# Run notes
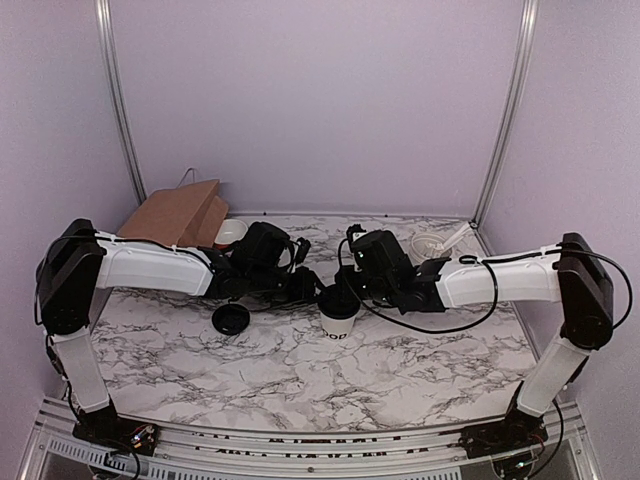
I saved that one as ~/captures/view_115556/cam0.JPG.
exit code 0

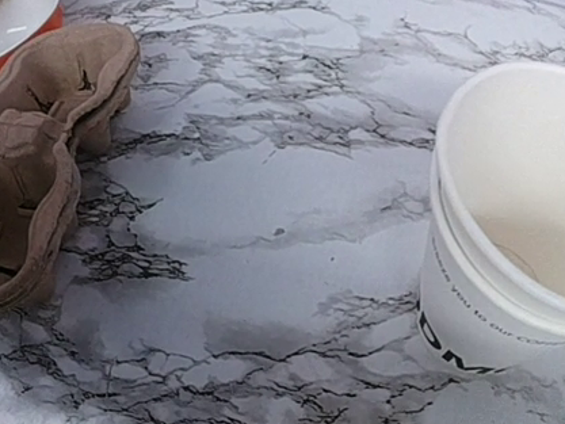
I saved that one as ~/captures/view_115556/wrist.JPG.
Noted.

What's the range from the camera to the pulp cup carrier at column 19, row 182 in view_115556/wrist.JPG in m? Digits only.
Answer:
0.25
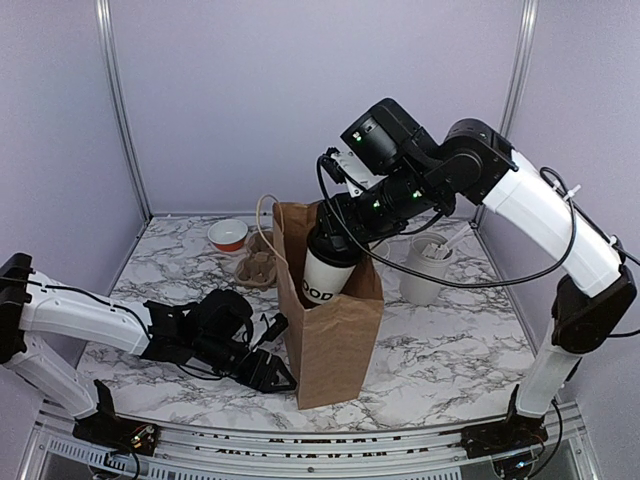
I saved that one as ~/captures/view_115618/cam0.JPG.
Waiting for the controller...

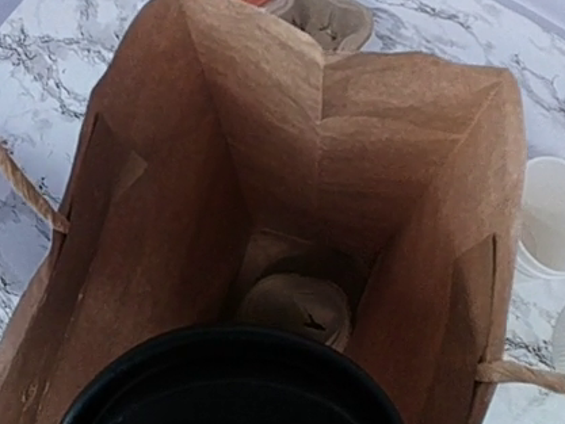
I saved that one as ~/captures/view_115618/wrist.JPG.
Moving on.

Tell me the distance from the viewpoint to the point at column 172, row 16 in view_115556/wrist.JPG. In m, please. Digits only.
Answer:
0.39
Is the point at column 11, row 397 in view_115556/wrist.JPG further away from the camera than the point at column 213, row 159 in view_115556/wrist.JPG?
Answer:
nope
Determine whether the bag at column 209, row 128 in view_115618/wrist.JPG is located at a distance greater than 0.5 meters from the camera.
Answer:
nope
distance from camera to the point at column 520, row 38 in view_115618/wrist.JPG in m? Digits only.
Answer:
0.50
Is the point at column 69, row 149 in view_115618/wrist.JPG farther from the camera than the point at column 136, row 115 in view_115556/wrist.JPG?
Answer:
yep
